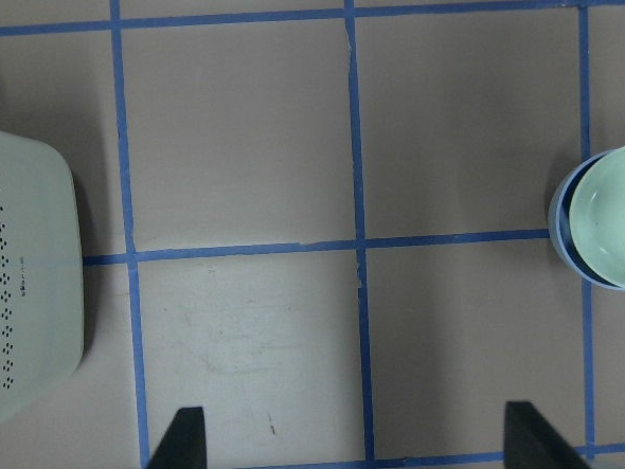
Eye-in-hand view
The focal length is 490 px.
camera-to-pixel (x=568, y=107) distance: 50.9 centimeters
pixel (x=303, y=256) depth (from camera): 51.3 centimeters
pixel (x=479, y=183) depth value: 51.1 centimeters
pixel (x=272, y=431) to pixel (x=303, y=256) dist: 19.0 centimeters
lens-to-pixel (x=272, y=431) distance: 52.2 centimeters
